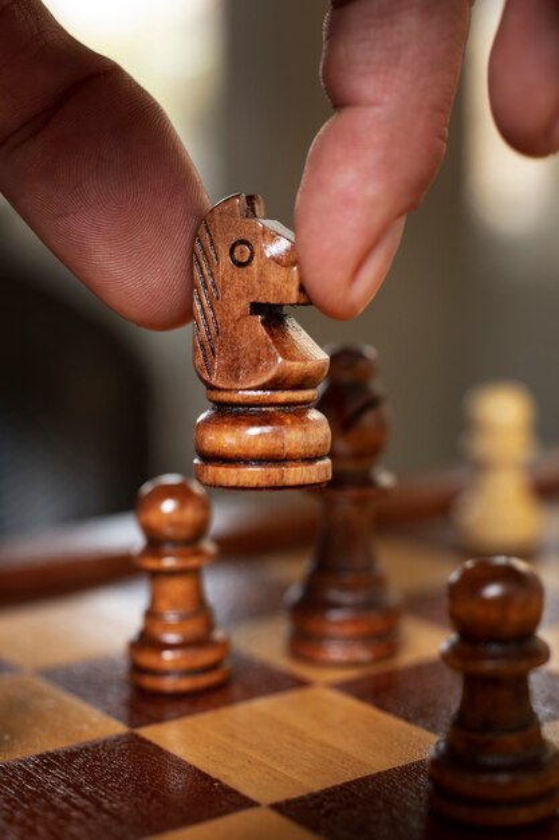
83 cm — is the white chess piece at (499, 473) closer than that to the camera? True or false? -> true
Tell me the distance between the camera and pixel (370, 699). (Unit: cm) Reply in plain English. -> 28.6 cm, roughly.
what's the real distance pixel (101, 169) to the white chess piece at (499, 473)
(Unit: cm) Reply in plain English. -> Somewhere around 15.6 cm.
Depth-wise, which is further back, pixel (182, 625) or the chess knight piece at (255, 354)? Reply in plain English. -> Pixel (182, 625), I'd say.
